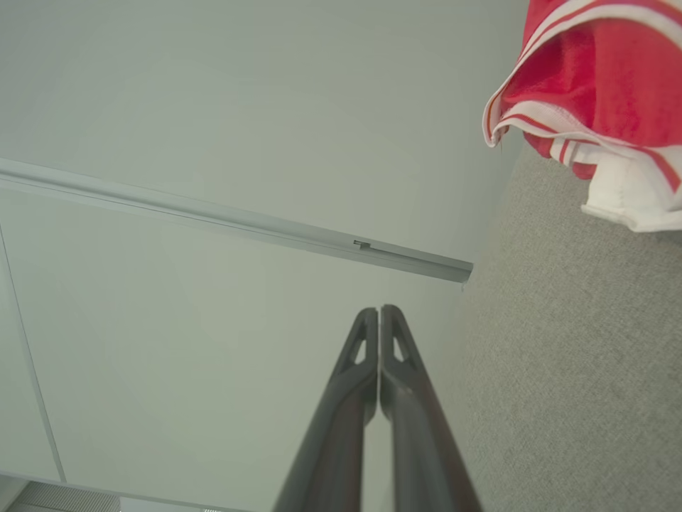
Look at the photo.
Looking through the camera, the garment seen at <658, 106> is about 12.9 centimeters away.
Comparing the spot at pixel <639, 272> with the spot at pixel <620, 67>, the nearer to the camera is the spot at pixel <620, 67>.
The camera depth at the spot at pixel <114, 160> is 72.6 centimeters.
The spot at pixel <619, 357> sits 16.5 centimeters from the camera.
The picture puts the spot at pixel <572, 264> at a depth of 22.1 centimeters.
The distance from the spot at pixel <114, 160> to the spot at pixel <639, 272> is 83.7 centimeters.
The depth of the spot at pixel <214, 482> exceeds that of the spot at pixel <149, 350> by 19.2 centimeters.
